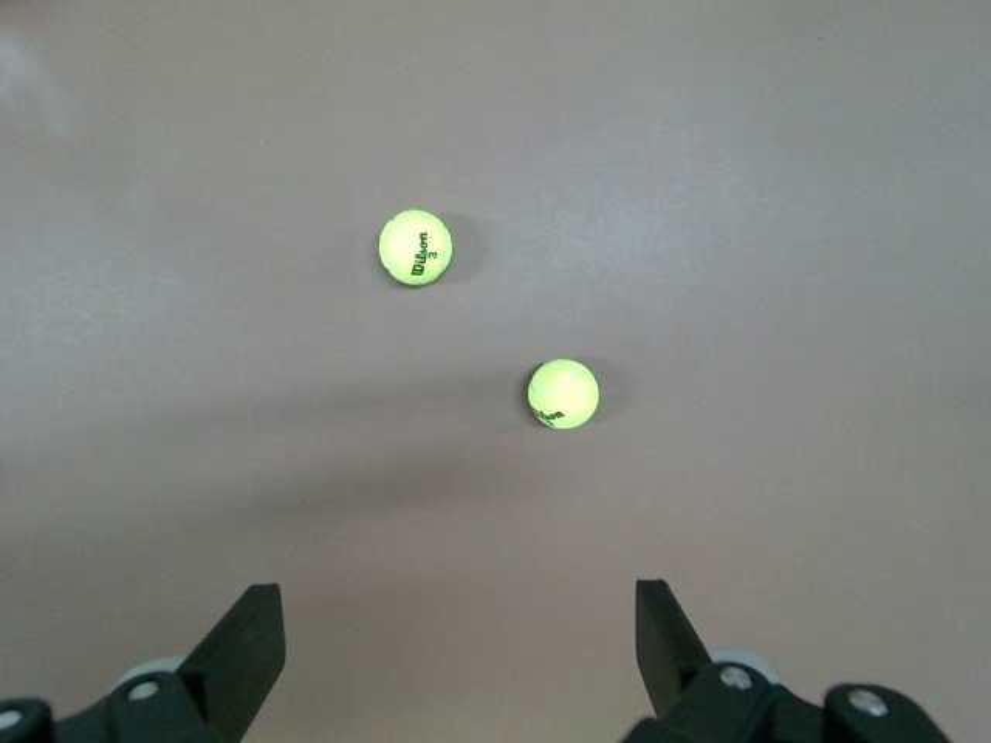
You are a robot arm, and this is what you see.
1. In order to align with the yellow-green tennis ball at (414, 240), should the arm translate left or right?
left
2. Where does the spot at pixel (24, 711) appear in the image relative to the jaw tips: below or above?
below
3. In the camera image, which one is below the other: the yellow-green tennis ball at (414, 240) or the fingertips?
the fingertips
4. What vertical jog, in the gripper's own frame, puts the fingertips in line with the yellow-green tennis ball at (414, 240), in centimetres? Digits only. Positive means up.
13.5
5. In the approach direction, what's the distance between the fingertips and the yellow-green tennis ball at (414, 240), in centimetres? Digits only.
39.7
